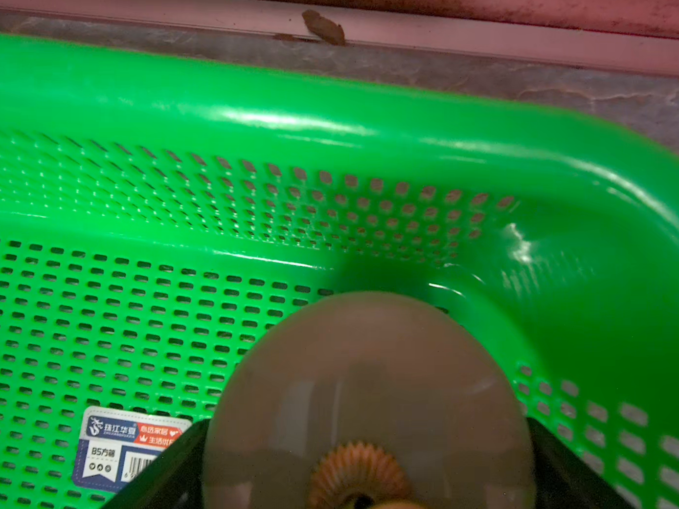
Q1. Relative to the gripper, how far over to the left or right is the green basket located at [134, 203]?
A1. left: 9.4 centimeters

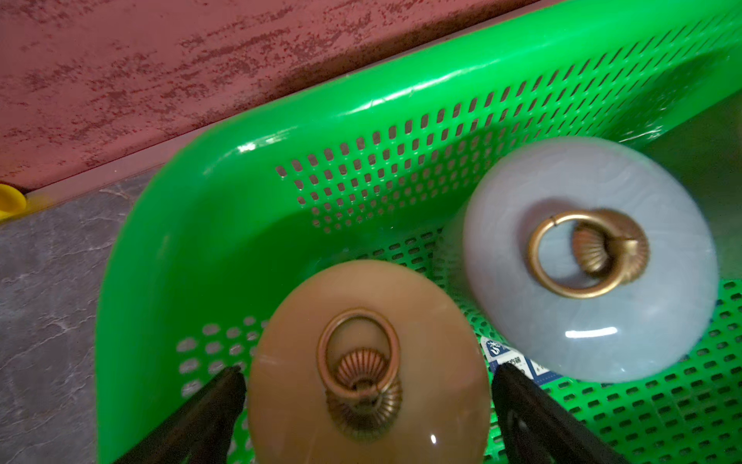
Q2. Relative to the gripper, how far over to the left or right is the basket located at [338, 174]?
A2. left: 1.4 centimeters

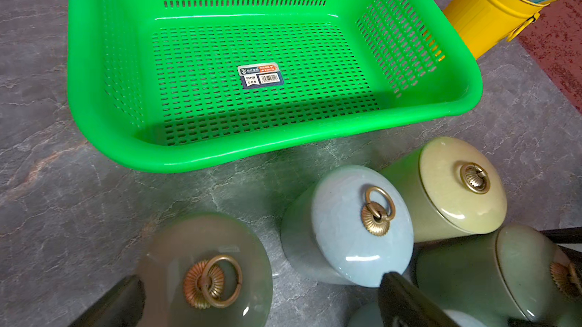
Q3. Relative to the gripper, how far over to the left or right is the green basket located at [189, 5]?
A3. left: 9.3 centimeters

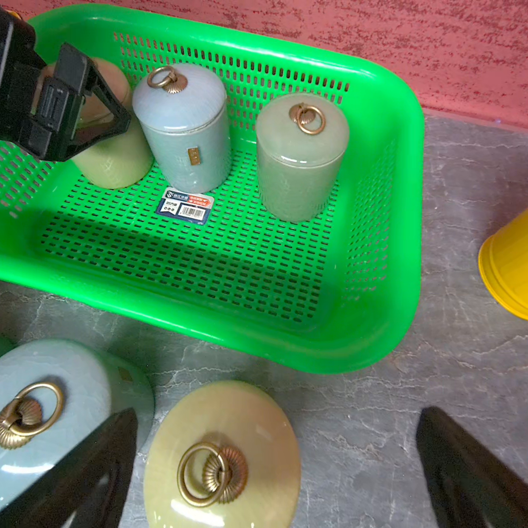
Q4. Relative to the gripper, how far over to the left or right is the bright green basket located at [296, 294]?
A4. right: 2.1 centimeters

